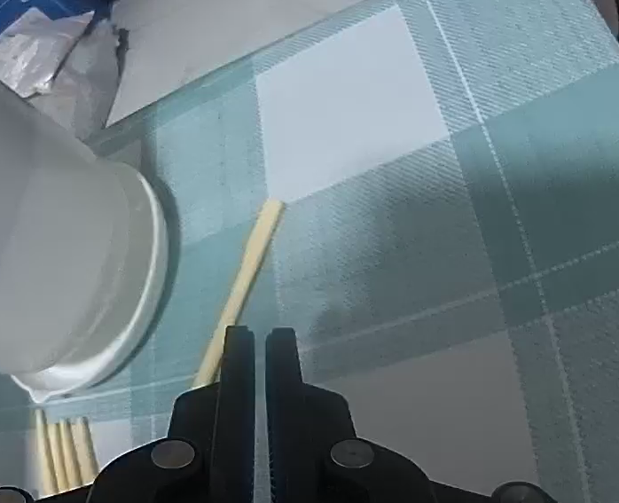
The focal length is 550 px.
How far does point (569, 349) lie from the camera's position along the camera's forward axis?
0.456 feet

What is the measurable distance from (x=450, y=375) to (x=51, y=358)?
0.147m

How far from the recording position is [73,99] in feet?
3.177

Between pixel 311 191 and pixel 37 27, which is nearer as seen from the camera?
pixel 311 191

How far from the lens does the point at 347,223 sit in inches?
7.53

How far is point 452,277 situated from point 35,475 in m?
0.203

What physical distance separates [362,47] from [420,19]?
2.8 centimetres

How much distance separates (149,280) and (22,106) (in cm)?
8.4

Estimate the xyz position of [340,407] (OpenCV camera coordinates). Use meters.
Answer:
(0.006, 0.028, 0.095)

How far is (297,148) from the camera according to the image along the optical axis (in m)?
0.216

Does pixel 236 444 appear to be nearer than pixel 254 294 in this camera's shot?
Yes

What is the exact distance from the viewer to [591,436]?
127 millimetres

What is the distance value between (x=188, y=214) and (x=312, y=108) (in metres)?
0.070

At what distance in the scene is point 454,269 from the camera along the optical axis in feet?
0.543

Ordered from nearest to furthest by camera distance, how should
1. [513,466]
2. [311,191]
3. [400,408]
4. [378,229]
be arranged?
[513,466] → [400,408] → [378,229] → [311,191]

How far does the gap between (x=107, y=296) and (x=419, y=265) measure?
114mm

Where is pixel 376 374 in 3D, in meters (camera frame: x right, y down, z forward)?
(0.021, 0.038, 0.166)

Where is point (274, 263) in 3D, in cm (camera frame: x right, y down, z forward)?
(-1.3, 0.5, 20.0)

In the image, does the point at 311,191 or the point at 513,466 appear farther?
the point at 311,191

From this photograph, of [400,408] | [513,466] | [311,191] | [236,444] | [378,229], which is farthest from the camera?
[311,191]

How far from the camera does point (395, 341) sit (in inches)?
6.57

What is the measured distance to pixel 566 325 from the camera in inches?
5.58

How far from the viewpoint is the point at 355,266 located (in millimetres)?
184
